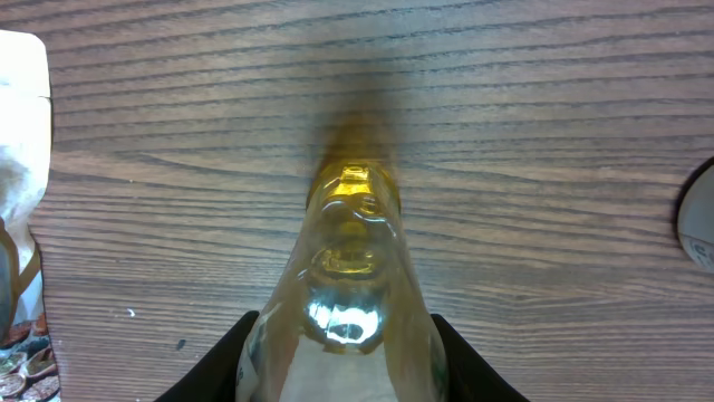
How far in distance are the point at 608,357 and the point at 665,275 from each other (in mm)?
57

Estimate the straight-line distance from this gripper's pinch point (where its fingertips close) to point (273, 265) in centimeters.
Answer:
11.1

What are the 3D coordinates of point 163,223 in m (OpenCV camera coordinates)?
(-0.101, 0.013, 0.192)

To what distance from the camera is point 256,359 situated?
0.07m

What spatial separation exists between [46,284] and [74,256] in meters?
0.03

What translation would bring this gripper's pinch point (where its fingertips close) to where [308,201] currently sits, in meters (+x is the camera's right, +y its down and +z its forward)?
(-0.022, -0.034, 0.083)

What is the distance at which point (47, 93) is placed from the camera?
17.0cm

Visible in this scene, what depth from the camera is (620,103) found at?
16.5 cm

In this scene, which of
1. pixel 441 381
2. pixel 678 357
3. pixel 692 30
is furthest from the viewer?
pixel 678 357

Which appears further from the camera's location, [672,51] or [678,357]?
[678,357]

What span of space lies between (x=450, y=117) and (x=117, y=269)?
0.645ft

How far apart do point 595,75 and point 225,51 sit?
167 mm

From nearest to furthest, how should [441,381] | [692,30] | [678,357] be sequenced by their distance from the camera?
[441,381]
[692,30]
[678,357]

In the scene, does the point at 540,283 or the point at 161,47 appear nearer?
the point at 161,47

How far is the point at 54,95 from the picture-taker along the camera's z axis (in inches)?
6.76

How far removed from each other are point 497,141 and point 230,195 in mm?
135

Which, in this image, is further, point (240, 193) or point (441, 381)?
point (240, 193)

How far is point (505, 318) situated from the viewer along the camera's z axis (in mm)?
202

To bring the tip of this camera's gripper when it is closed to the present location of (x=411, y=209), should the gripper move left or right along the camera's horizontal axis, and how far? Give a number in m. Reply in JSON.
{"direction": "right", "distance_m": 0.029}

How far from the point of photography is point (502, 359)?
211 mm

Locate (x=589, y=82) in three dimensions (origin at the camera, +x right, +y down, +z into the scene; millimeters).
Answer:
(107, -53, 162)

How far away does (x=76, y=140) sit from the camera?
0.18 m

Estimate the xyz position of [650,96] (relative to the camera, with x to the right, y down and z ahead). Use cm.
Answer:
(13.5, -4.7, 16.3)

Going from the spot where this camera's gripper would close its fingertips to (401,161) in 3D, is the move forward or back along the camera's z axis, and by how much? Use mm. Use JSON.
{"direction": "forward", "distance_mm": 82}

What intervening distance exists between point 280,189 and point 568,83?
0.14 metres

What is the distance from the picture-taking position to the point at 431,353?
76 mm

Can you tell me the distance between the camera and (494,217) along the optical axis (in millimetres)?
184
